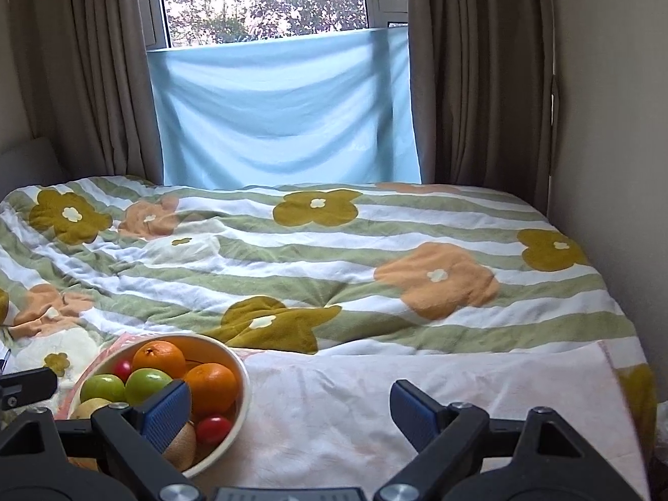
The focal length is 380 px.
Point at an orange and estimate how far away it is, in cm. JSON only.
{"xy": [214, 385], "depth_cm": 34.3}
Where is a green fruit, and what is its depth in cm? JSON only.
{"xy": [144, 383], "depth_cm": 32.4}
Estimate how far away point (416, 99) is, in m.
1.193
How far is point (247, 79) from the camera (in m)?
1.359
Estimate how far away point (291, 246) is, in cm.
98.9
